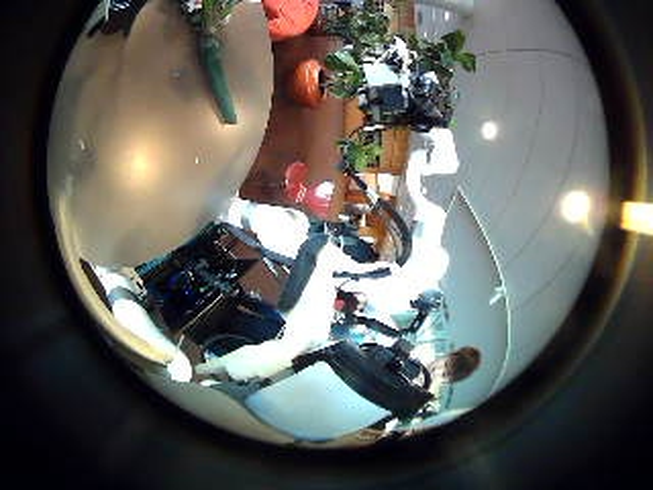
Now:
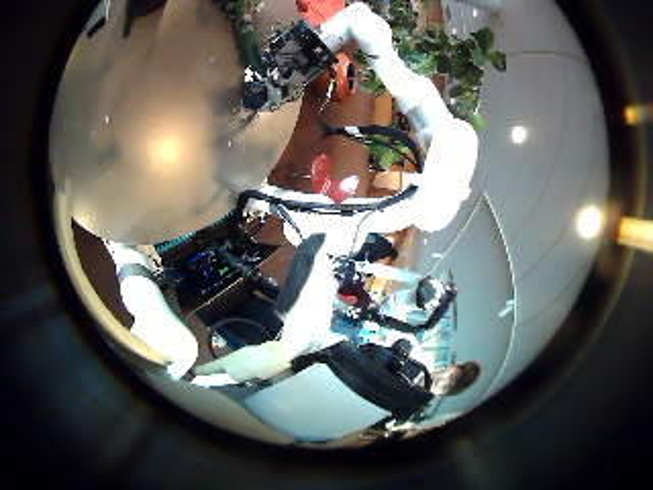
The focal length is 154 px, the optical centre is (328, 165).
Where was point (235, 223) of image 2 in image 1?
[210, 240]
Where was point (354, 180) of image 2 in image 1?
[329, 186]
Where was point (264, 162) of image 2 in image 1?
[234, 175]
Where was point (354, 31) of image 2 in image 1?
moved
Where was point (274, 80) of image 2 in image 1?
moved
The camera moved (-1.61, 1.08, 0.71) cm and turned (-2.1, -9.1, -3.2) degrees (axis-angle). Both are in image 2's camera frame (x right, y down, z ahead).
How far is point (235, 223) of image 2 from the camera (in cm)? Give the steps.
In image 1: (210, 240)
Lens distortion: too large to triangulate
Depth ≈ 44.6 cm
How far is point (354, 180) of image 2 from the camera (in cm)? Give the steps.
In image 1: (329, 186)
Lens distortion: small
Corrected for the turn = (329, 186) rotated by (2.1, 9.1, 3.2) degrees = (353, 181)
Shift in x = 353 − 354 = -1 px, too small to triangulate
Depth ≈ 181.4 cm
